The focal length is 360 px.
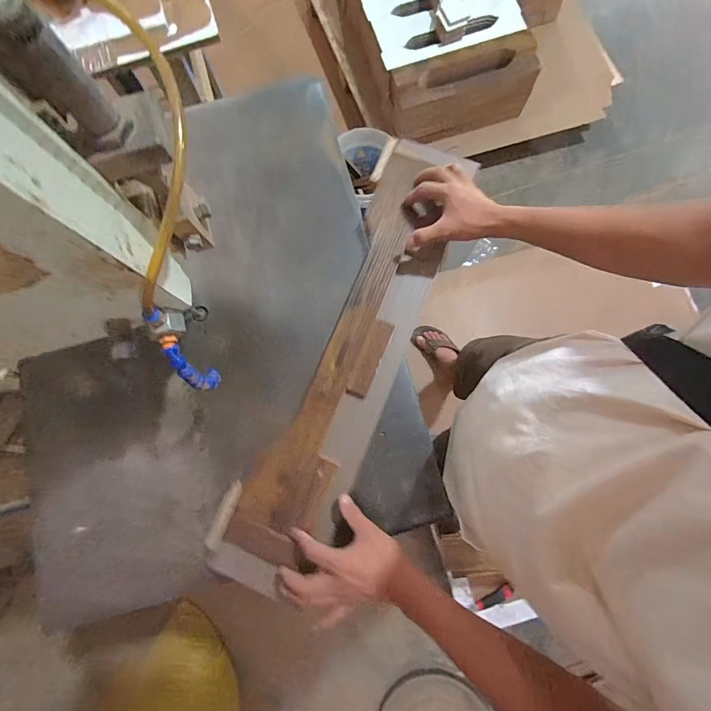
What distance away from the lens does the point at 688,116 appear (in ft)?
5.323

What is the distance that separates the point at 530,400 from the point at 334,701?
148.3cm

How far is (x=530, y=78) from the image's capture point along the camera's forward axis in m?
1.375

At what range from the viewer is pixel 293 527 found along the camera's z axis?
0.477 m

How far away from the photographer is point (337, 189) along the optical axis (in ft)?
1.988

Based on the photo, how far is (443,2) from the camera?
128.6 centimetres

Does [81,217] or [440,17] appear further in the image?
[440,17]

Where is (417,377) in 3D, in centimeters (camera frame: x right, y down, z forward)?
(22.9, 8.2, 133.0)

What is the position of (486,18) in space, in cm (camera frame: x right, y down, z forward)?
(48.2, -123.9, 132.0)

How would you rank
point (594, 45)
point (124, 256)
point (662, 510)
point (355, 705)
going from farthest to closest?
point (594, 45)
point (355, 705)
point (124, 256)
point (662, 510)

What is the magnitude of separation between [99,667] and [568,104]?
262.7 cm

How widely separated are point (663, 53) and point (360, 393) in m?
2.181

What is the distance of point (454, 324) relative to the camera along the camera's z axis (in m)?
1.480

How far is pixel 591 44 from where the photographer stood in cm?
142.6

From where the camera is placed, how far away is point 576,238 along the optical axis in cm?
41.7

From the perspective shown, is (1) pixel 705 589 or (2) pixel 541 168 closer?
(1) pixel 705 589

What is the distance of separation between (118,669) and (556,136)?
2.532 meters

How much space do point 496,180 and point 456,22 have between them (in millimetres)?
598

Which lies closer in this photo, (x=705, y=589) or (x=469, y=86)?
(x=705, y=589)

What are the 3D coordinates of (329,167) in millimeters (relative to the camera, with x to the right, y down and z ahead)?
(-44, -324, 618)

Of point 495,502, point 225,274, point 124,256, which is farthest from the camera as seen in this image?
point 225,274

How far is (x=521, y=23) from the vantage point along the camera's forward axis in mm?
1337

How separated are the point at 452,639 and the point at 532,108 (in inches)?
71.26
